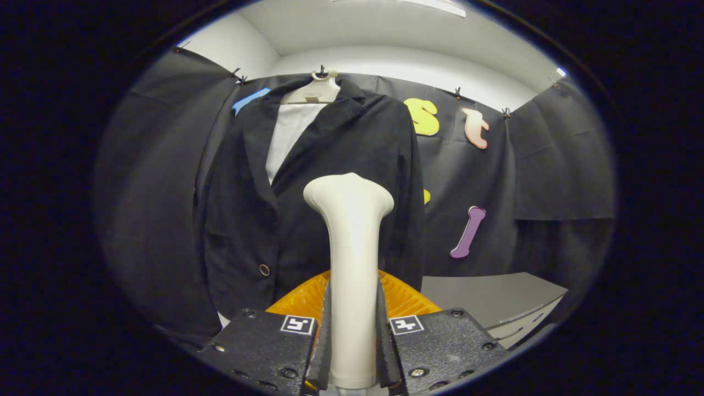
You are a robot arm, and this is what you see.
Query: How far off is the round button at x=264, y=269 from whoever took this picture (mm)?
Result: Around 228 mm.
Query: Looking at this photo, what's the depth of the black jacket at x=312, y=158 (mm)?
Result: Around 264 mm.
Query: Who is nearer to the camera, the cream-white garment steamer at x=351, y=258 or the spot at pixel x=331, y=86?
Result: The cream-white garment steamer at x=351, y=258.
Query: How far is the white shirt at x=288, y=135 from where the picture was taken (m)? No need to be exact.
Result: Around 0.27 m.
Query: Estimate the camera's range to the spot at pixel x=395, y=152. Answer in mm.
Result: Around 284 mm.
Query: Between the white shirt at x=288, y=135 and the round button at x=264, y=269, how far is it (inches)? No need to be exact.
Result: Around 10 in.
